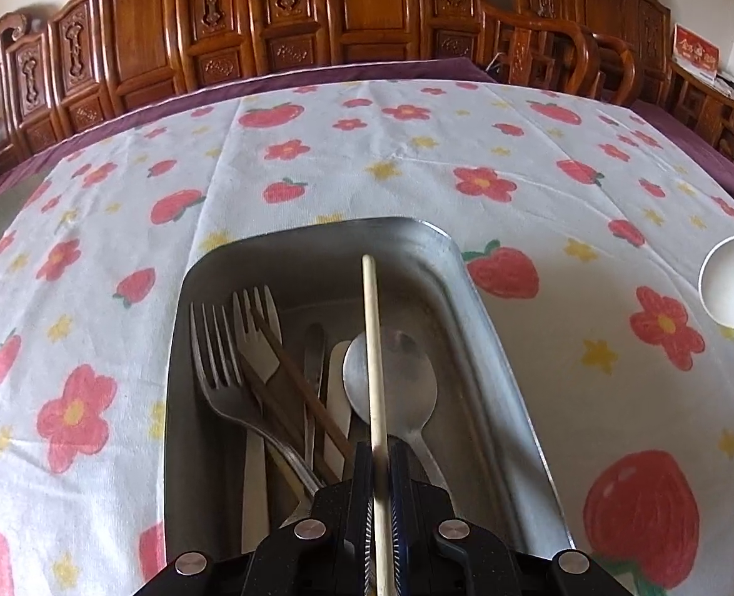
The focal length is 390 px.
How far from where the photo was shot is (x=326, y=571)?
0.065 meters

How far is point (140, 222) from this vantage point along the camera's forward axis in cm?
29.1

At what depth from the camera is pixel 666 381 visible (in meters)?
0.176

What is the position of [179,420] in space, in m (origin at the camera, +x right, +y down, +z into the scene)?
(-0.068, 0.042, 0.122)

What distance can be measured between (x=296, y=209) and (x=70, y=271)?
0.671 ft

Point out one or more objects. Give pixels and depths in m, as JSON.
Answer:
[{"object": "pale wooden chopstick", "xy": [376, 372], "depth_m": 0.132}, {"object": "open metal utensil box", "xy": [494, 349], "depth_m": 0.132}]

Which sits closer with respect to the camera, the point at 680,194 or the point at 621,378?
the point at 621,378

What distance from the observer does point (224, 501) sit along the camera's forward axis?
0.138 metres

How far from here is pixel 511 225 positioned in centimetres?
26.7

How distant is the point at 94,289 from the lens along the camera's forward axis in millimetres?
240

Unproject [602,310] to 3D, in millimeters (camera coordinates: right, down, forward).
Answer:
(149, 3, 212)

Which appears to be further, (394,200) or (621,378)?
(394,200)

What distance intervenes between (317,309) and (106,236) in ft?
0.750

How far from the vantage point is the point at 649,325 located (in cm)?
20.4

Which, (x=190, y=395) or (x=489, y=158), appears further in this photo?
(x=489, y=158)

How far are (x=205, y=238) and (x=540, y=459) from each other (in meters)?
0.255

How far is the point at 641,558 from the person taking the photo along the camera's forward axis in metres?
0.113

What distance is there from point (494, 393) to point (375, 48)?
1166 mm
